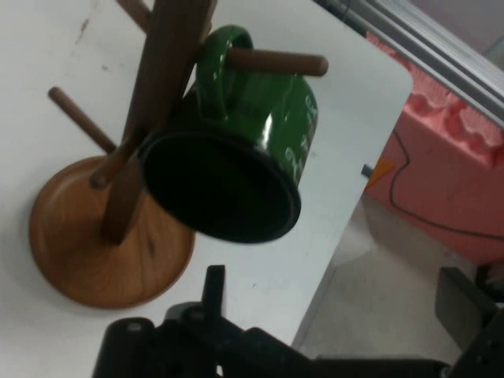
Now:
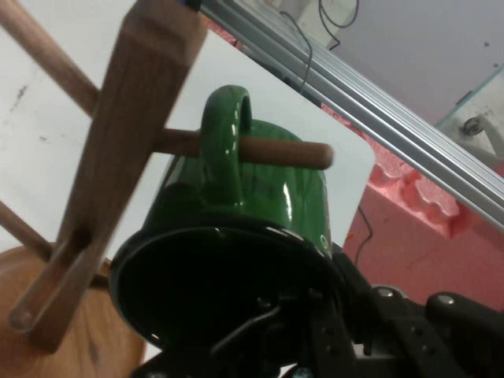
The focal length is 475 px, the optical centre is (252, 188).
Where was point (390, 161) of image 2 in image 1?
[435, 90]
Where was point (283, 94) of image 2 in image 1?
[323, 23]
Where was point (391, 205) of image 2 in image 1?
[434, 134]
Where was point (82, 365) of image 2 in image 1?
[144, 254]
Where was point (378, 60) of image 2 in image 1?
out of view
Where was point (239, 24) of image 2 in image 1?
out of view
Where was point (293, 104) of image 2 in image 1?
[332, 32]
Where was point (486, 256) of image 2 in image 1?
out of view
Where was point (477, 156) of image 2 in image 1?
out of view
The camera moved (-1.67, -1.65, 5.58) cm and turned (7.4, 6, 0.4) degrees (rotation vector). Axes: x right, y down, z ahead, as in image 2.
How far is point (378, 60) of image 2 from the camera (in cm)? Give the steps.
Same point in image 1: out of view, so can't triangulate
Depth by eye ≈ 97.9 cm
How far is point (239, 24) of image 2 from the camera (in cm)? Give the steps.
Same point in image 1: out of view, so can't triangulate
Depth by eye ≈ 84.5 cm
